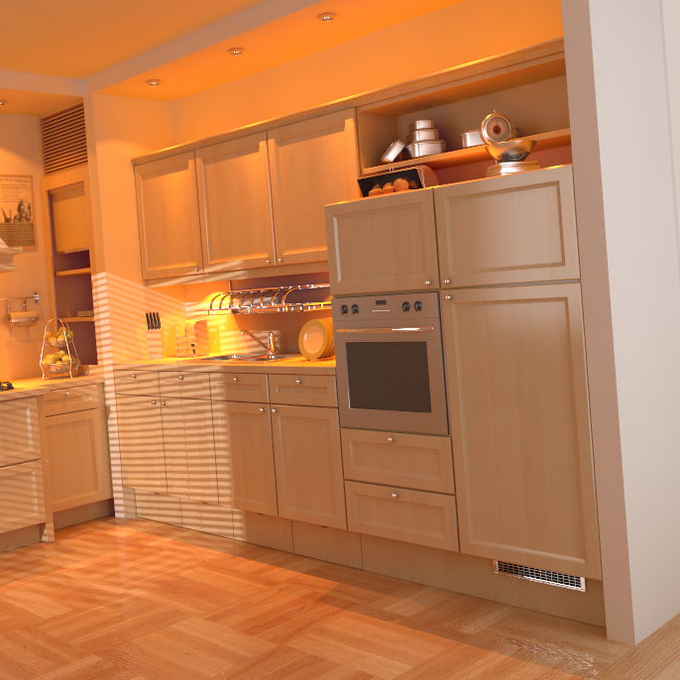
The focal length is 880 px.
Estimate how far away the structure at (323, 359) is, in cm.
446.2
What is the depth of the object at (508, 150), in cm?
345.4
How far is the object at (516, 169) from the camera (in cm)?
345.5
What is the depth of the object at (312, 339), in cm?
443.1
